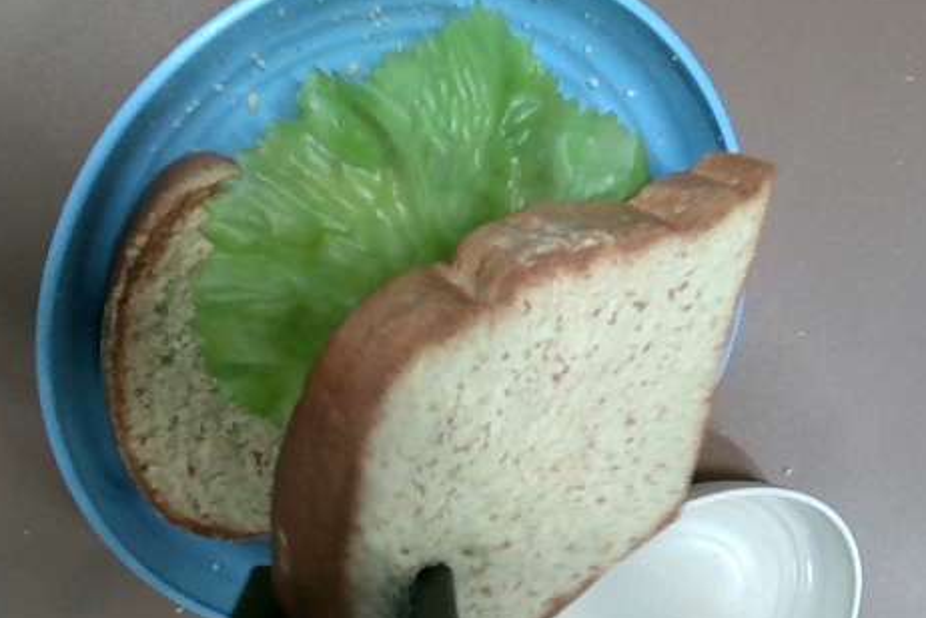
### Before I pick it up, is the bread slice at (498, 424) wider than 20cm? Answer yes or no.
No.

